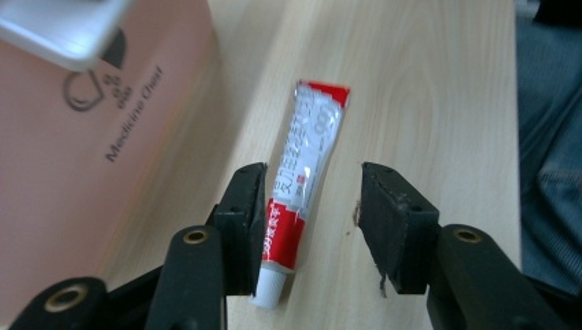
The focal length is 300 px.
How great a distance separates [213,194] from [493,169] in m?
0.159

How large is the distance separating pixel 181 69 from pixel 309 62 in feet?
0.275

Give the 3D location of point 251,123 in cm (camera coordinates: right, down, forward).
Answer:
(-2.4, -2.6, 18.7)

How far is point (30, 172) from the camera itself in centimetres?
10.2

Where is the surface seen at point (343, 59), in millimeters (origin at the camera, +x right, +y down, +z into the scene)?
(36, -73, 205)

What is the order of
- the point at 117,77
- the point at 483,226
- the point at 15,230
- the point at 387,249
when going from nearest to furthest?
the point at 387,249
the point at 15,230
the point at 117,77
the point at 483,226

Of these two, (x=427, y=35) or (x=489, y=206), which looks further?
(x=427, y=35)

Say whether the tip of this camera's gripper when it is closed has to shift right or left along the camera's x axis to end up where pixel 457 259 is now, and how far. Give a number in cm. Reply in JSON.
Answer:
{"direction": "right", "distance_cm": 2.3}

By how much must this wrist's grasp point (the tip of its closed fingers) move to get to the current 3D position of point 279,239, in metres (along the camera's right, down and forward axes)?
(-0.015, 0.027, 0.024)

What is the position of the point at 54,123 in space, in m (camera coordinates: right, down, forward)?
(-0.085, -0.015, 0.106)

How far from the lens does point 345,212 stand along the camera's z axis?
6.35 inches

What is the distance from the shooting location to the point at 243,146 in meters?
0.180

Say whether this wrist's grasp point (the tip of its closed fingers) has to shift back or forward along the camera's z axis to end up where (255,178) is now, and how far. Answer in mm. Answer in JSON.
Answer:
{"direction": "back", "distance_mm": 30}

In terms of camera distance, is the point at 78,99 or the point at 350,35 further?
the point at 350,35

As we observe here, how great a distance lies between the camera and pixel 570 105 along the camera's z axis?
24.3cm

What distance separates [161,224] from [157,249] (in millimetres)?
13

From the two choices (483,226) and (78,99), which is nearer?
(78,99)

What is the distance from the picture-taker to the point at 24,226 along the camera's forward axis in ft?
0.345

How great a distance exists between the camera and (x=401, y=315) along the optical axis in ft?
0.461

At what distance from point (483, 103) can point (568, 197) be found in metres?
0.110

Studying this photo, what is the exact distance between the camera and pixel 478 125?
0.589ft

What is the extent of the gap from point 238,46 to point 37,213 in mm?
157

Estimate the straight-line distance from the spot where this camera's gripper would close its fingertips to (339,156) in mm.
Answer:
66

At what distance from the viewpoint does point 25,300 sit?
11.5 cm

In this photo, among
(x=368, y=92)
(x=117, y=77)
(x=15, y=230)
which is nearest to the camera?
(x=15, y=230)

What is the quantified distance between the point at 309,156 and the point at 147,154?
0.092 meters

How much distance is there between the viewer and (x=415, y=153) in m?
0.174
